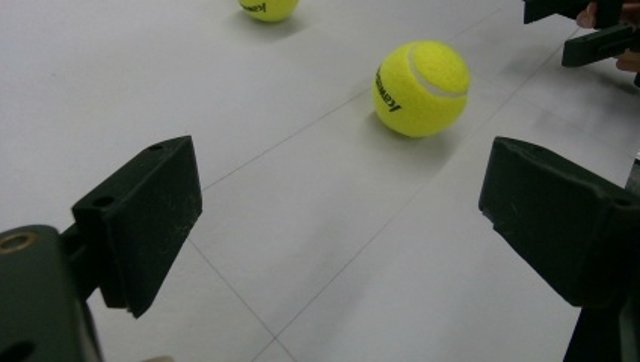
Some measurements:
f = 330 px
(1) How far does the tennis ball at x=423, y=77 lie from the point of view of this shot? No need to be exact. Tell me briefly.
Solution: Maybe 8 inches.
